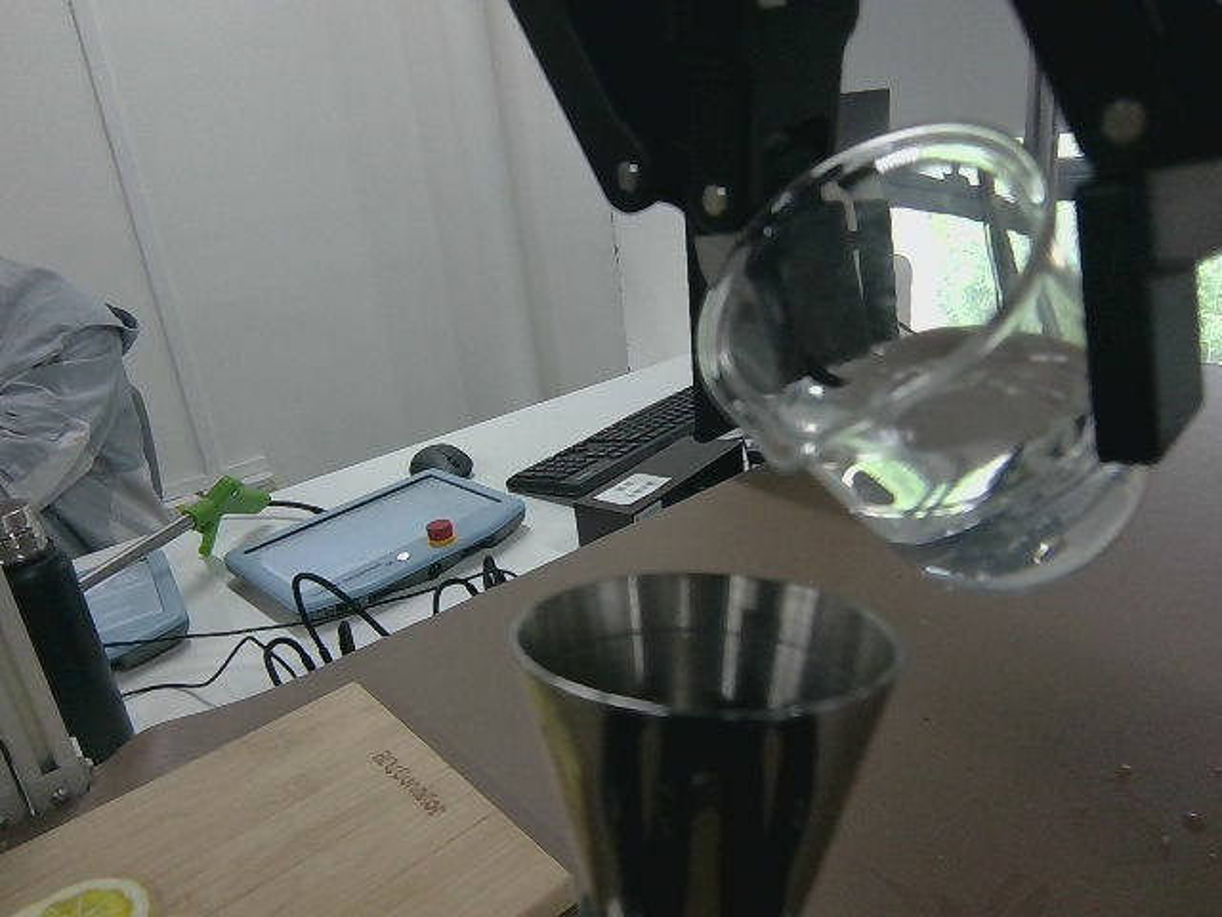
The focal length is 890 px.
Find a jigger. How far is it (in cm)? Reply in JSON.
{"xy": [739, 736], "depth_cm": 9.5}
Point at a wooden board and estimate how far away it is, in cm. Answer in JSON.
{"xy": [325, 812], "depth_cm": 47.5}
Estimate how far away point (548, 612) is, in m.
0.115
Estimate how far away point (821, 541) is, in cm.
73.8
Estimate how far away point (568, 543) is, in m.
1.016
